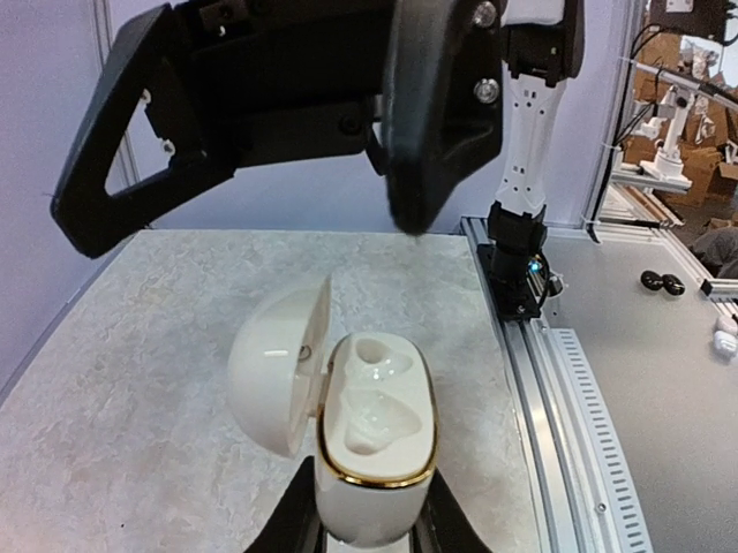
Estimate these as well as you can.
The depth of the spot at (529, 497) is 331 millimetres.
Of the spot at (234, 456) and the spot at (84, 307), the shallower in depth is the spot at (234, 456).
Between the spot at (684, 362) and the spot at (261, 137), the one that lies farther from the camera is the spot at (684, 362).
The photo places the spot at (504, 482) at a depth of 348 millimetres.
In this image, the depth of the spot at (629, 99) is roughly 598 millimetres.
